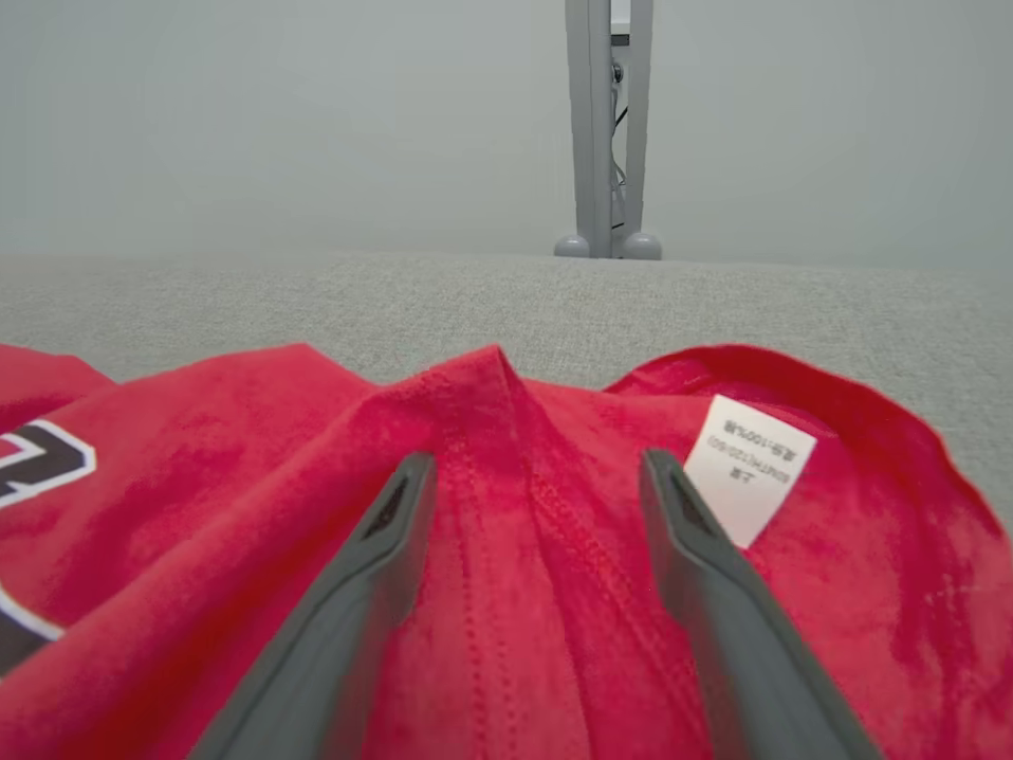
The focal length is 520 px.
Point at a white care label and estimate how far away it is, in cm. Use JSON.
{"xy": [748, 465], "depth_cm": 12.2}
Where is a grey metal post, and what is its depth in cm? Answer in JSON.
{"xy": [607, 125], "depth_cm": 47.2}
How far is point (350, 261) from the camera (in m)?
0.29
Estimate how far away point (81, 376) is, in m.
0.16
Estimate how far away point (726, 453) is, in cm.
12.2
